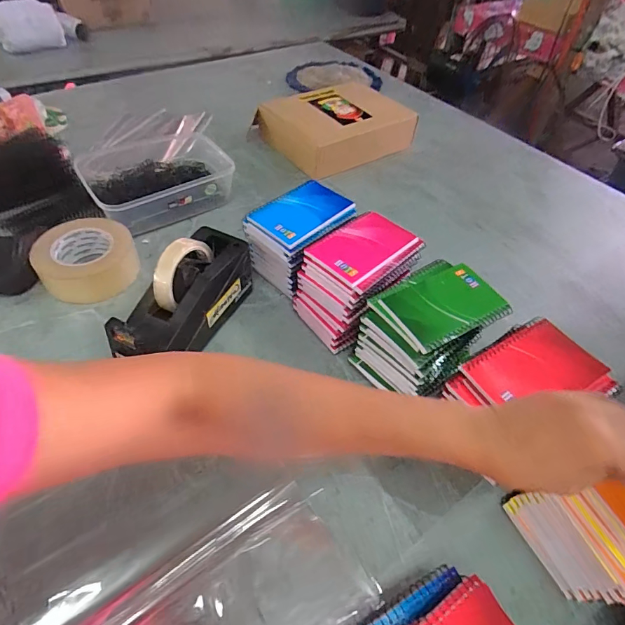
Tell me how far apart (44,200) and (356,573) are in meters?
0.740

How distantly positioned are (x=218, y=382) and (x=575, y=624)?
390 millimetres

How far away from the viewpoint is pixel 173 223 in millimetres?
701

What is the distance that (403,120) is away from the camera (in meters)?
0.883

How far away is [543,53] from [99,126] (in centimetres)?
188.4

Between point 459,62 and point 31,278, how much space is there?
1.717 m

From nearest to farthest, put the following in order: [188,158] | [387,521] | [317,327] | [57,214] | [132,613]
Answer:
[132,613] → [387,521] → [317,327] → [57,214] → [188,158]

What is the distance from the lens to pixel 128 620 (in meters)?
0.357

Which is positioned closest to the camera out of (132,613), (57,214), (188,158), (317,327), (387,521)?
(132,613)

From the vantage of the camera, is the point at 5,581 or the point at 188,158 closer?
the point at 5,581

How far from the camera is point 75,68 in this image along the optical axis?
1465 millimetres

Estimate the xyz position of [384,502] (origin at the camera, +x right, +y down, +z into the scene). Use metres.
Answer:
(0.075, 0.198, 0.432)

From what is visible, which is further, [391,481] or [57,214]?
[57,214]

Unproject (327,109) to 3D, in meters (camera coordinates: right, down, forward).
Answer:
(0.032, -0.434, 0.880)

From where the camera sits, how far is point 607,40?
1.611 metres

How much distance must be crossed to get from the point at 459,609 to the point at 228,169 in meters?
0.658

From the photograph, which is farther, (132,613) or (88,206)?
(88,206)

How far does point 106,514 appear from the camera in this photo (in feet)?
1.343

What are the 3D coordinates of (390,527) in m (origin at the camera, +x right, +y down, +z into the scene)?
(0.079, 0.217, 0.416)

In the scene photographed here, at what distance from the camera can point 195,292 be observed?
50.2 centimetres

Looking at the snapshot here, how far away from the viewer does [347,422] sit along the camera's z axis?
286mm

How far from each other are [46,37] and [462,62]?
5.237 feet

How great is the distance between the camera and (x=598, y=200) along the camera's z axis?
86.8 centimetres
